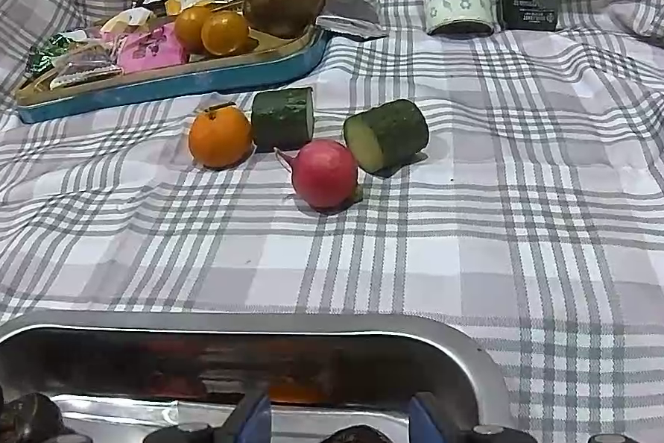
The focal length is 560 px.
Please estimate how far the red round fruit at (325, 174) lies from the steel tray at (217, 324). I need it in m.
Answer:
0.099 metres.
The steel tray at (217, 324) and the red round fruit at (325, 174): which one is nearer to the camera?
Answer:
The steel tray.
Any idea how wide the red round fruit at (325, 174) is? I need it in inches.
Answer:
1.4 inches.
